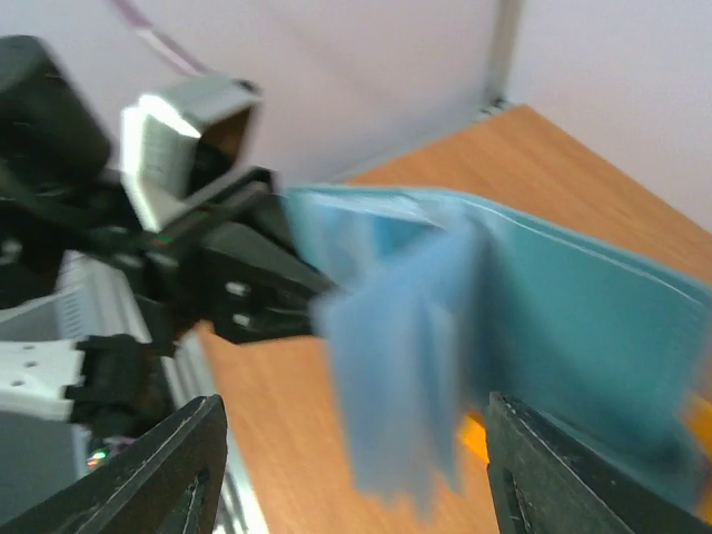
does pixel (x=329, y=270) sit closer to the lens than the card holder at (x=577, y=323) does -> No.
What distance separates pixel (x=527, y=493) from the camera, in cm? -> 7.6 cm.
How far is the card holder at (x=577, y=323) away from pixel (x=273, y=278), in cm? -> 12.3 cm.
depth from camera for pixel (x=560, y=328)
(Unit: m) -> 0.122 m.
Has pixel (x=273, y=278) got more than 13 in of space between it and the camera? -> No.
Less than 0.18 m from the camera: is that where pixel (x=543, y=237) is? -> Yes.
